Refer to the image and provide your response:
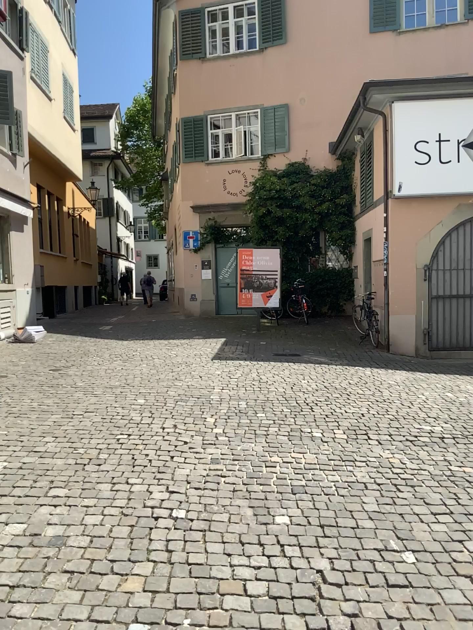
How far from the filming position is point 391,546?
2.81 meters

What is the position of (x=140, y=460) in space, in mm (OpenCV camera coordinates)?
(-723, 1097, 3912)

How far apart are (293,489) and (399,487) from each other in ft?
2.41

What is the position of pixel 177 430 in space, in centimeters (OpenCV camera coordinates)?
(-53, 104, 464)

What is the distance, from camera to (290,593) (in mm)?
2381

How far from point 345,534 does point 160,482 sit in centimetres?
127

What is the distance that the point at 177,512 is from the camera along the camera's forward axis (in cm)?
311

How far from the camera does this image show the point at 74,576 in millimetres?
2451

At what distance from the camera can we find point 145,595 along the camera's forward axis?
232 cm

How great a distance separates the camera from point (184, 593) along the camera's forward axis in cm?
234

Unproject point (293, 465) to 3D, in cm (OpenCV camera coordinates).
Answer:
(42, 115, 397)

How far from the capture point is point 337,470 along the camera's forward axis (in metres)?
3.89

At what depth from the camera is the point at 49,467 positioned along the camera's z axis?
373cm

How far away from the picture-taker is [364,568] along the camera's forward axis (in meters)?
2.60
